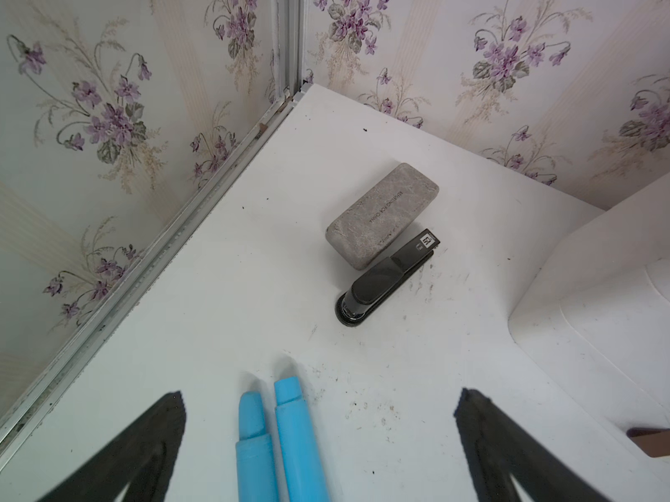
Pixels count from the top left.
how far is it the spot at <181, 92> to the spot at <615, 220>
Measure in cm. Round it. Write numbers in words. Fifty centimetres
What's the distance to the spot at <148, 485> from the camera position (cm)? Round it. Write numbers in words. Eight centimetres
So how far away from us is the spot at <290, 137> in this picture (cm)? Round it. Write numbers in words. Forty-four centimetres
